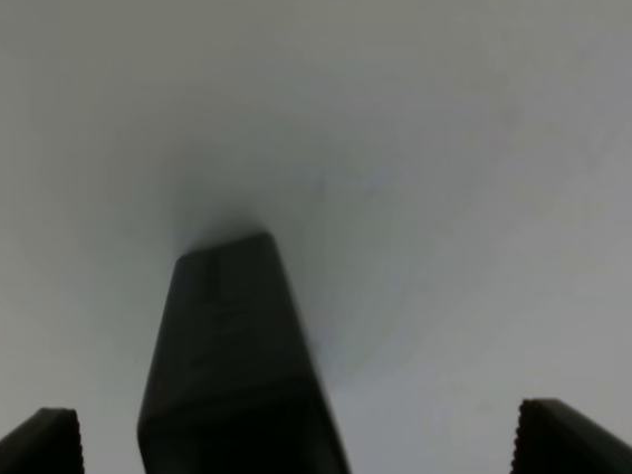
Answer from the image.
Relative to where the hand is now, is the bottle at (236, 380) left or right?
From what I can see, left.
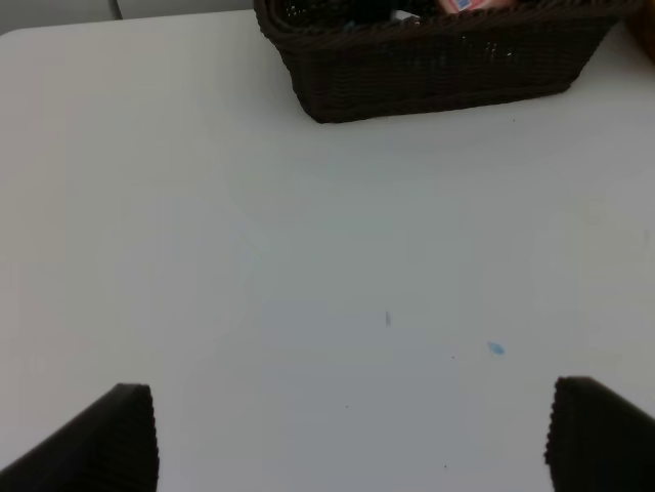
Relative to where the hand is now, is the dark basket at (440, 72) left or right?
From what I can see, right.
